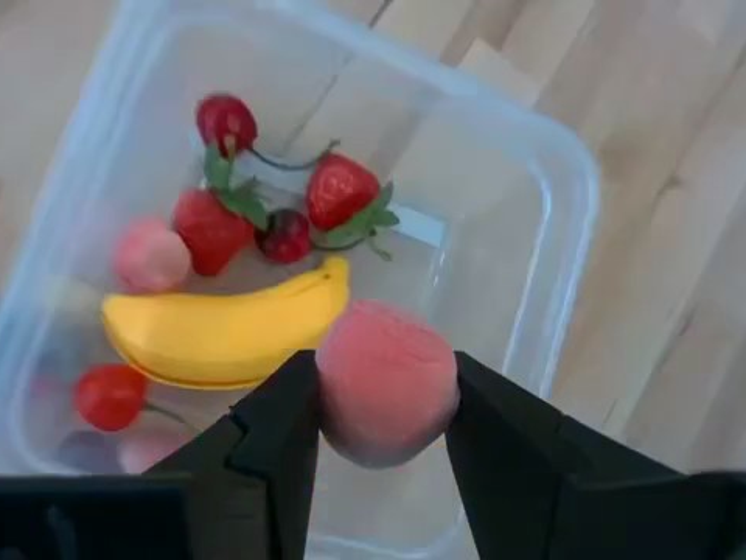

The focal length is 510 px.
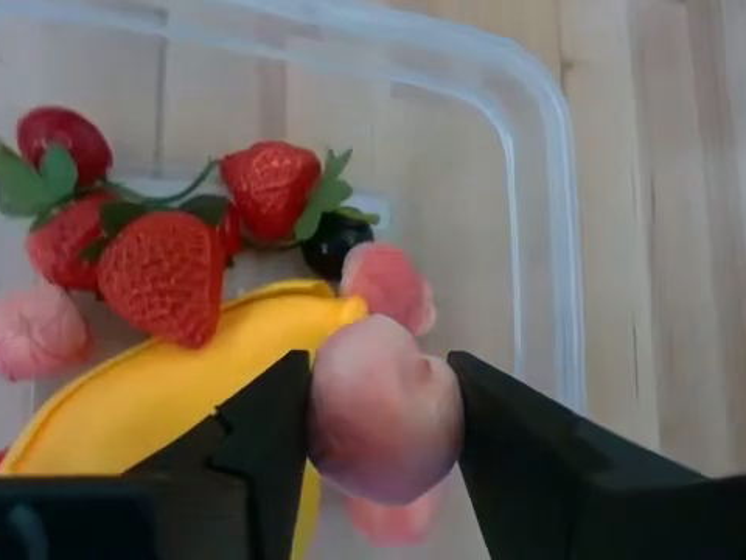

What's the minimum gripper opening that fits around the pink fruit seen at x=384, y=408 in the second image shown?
27 mm

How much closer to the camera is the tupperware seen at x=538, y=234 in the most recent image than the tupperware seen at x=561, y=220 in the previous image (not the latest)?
42 mm

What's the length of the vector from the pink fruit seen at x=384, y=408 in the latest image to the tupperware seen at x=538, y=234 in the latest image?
140 mm

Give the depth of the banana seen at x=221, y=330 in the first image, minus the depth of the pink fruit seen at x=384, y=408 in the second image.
77 mm

